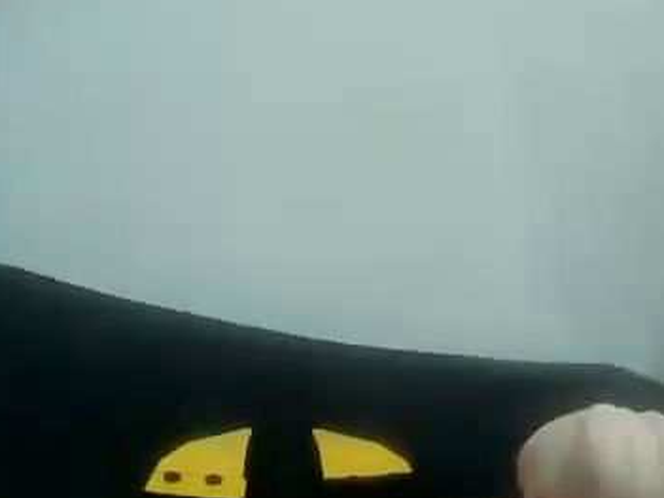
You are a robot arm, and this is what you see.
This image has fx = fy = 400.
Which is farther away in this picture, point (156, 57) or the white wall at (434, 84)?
The white wall at (434, 84)

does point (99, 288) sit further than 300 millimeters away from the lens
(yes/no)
Yes

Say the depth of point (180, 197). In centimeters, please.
Approx. 45.7 centimeters

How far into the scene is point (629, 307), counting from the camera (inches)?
Approx. 24.3 inches

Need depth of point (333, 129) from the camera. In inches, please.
Approx. 19.0 inches

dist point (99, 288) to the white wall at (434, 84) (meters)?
Approx. 0.519 meters

